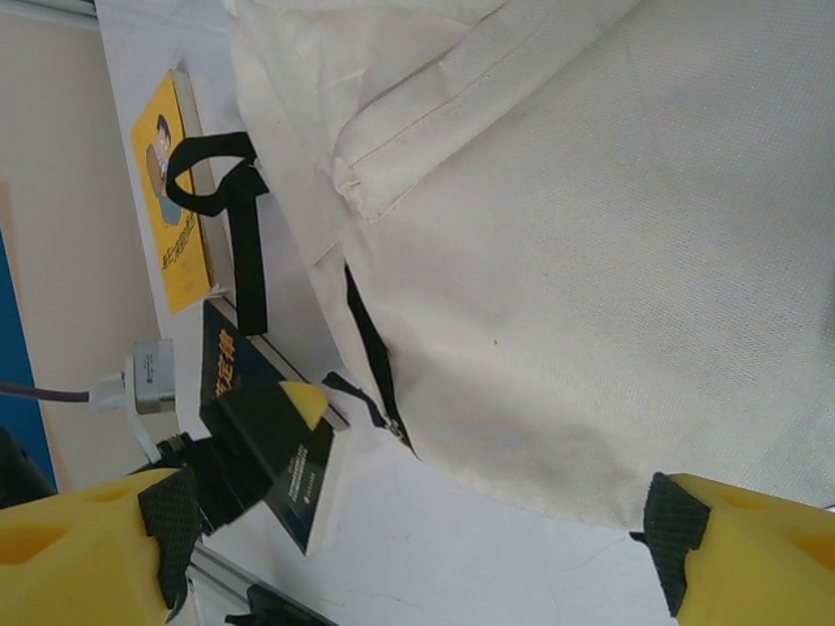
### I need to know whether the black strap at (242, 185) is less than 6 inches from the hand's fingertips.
no

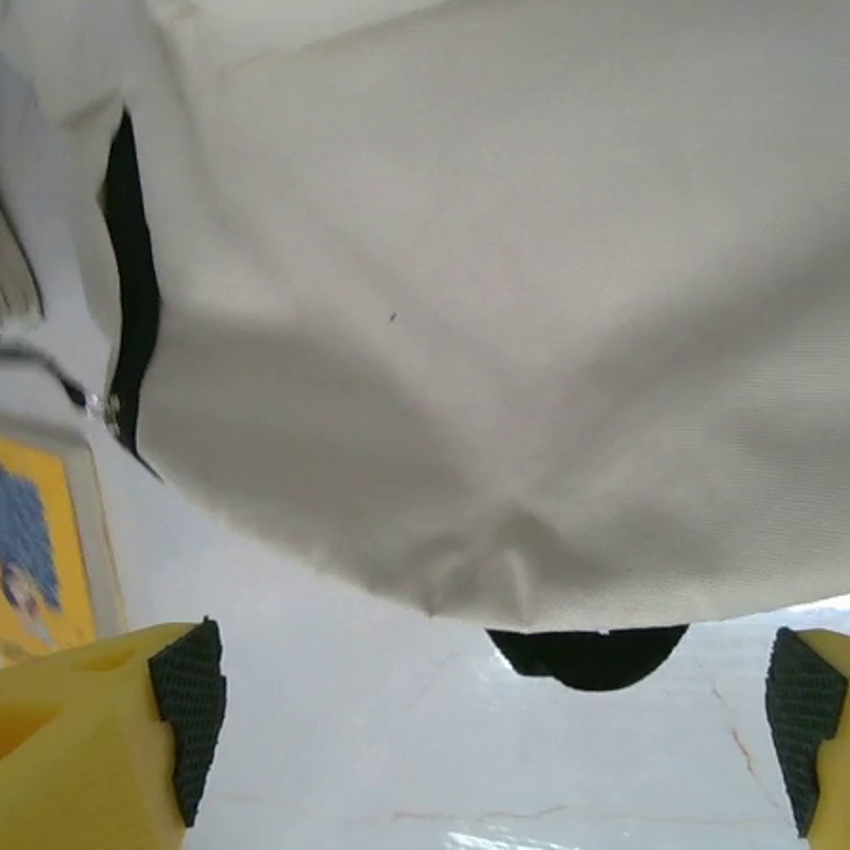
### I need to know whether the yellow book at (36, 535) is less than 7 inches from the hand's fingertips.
no

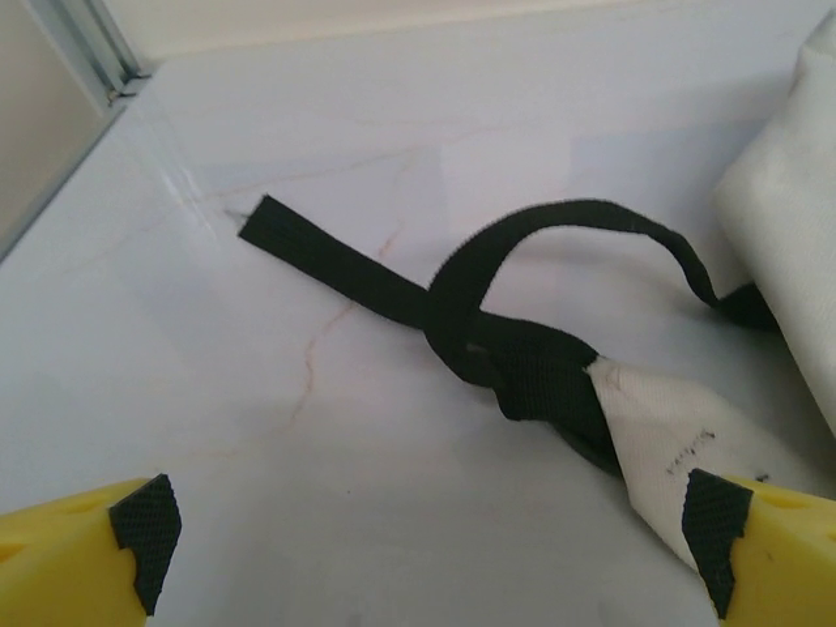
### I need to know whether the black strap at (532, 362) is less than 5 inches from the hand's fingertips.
yes

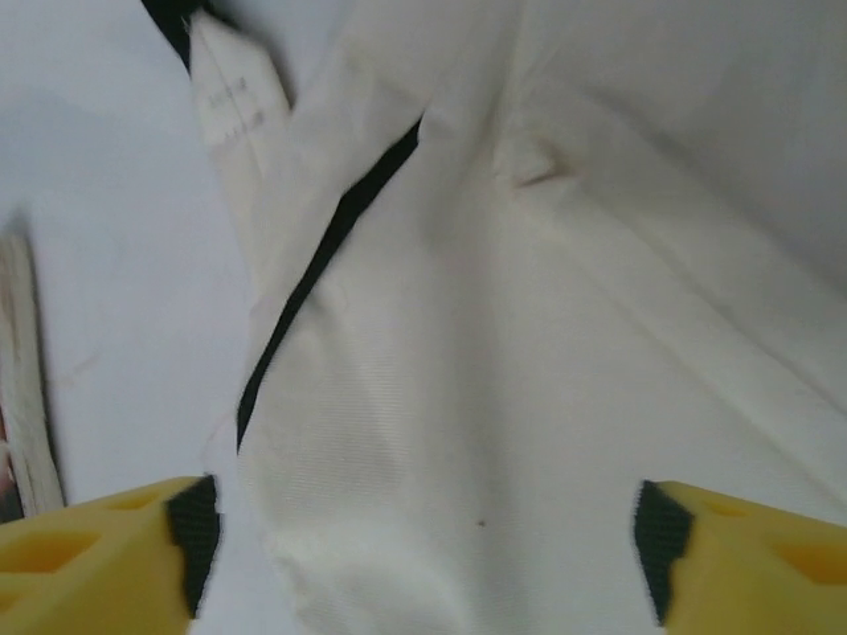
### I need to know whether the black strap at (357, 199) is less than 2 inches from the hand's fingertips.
no

